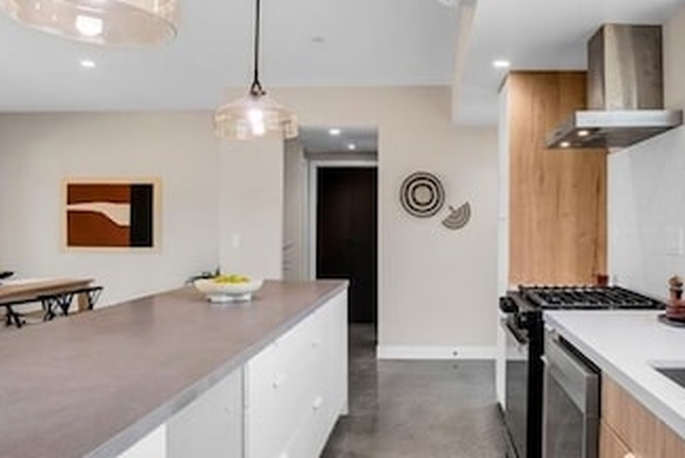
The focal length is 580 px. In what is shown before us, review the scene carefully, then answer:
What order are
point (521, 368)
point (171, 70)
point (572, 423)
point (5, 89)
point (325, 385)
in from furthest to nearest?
1. point (5, 89)
2. point (171, 70)
3. point (325, 385)
4. point (521, 368)
5. point (572, 423)

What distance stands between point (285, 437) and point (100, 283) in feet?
19.0

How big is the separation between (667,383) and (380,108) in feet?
15.3

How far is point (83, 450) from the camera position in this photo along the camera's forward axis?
980 millimetres

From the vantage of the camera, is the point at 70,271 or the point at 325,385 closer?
the point at 325,385

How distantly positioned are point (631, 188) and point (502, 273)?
1.10 metres

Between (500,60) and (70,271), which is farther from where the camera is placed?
(70,271)

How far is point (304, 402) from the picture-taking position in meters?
2.61

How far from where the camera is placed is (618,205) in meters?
2.96

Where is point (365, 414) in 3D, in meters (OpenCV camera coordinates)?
(0.18, 1.25, 3.90)

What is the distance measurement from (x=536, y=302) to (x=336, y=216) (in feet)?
18.6

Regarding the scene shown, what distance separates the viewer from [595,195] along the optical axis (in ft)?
11.0

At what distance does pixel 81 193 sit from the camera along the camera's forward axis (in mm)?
7437

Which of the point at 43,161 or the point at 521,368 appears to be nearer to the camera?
the point at 521,368

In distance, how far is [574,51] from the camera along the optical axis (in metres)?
2.96

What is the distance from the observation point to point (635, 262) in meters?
2.74

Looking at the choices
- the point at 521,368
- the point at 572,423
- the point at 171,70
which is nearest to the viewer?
the point at 572,423

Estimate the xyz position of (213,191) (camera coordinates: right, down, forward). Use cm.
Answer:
(-146, -45, 719)

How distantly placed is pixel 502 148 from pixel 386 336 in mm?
2520

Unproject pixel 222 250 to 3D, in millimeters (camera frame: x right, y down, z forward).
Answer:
(-1110, 208, 5847)

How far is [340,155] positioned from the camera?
7573 mm

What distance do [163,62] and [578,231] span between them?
3794 millimetres

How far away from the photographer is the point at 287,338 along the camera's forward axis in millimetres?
2308
